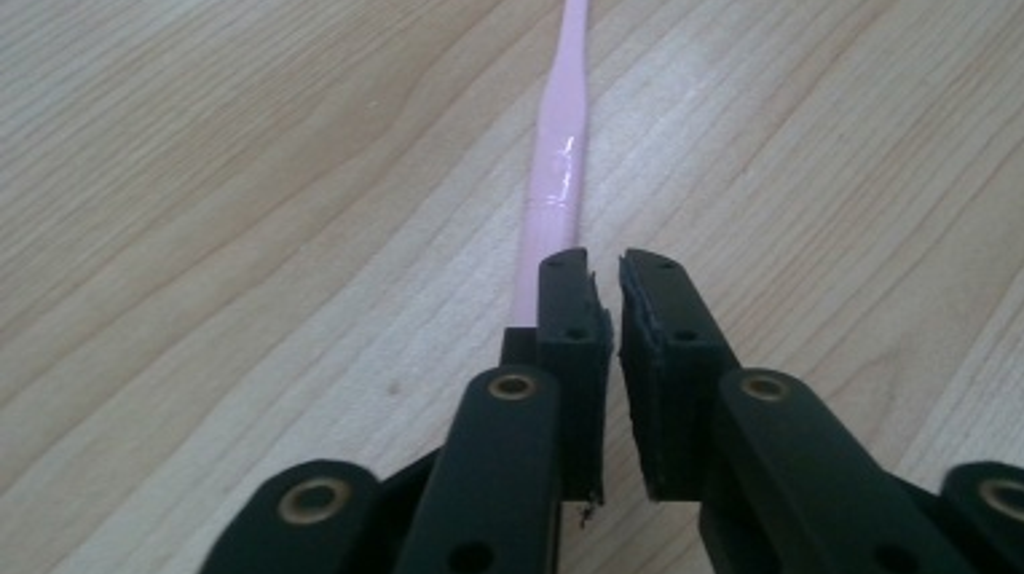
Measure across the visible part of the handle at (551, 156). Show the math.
Actual span ≈ 1.2 cm
Edge pixels: (535, 154), (582, 161)
Apparent span = √((582 − 535)² + (161 − 154)²) = 48 px
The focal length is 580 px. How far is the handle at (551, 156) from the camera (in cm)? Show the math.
Depth = focal length × actual span ÷ apparent span = 580 × 1.2 ÷ 48 = 14.5 cm
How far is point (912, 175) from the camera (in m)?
0.144
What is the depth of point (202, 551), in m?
0.117
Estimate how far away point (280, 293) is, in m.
0.130
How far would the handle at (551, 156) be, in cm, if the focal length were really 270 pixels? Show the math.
Depth = focal length × actual span ÷ apparent span = 270 × 1.2 ÷ 48 = 6.8 cm
